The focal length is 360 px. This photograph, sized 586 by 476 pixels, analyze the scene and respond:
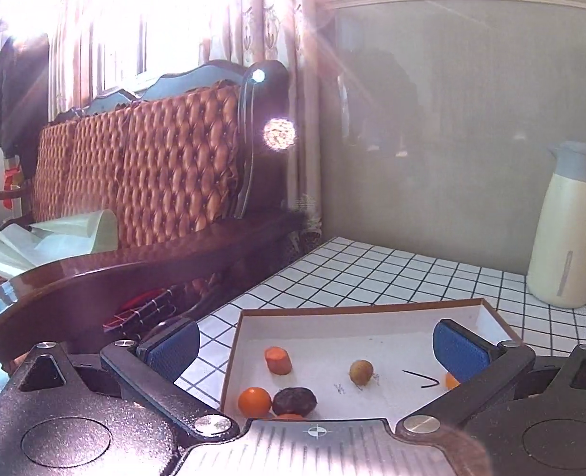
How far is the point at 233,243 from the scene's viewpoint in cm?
62.1

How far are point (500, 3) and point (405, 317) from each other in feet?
2.01

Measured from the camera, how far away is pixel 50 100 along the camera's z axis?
5.152 feet

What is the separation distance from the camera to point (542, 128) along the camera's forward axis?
20.49 inches

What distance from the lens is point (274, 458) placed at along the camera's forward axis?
52mm

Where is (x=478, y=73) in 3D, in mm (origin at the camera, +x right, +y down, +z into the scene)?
(351, -318, 564)

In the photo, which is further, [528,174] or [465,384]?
[528,174]

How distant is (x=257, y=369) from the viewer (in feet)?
1.31

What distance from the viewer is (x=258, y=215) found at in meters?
0.73

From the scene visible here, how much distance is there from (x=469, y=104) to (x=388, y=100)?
0.575ft

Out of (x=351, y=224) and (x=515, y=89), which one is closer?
(x=515, y=89)

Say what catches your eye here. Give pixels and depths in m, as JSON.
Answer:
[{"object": "cream thermos jug", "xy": [575, 226], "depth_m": 0.423}, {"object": "shallow white tray", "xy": [365, 326], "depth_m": 0.447}, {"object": "brown longan", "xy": [361, 371], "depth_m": 0.360}, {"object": "wooden sofa", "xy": [142, 192], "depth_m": 0.893}, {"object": "dark round fruit", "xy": [294, 401], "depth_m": 0.311}]

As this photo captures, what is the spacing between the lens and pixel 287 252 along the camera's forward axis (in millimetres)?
823

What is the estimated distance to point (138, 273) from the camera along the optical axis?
0.46m

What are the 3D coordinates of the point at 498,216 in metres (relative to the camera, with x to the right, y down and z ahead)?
(0.403, -0.043, 0.620)

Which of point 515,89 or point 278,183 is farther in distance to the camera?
point 278,183

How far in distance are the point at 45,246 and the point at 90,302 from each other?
101.4cm

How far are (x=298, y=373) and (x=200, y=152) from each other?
550 millimetres
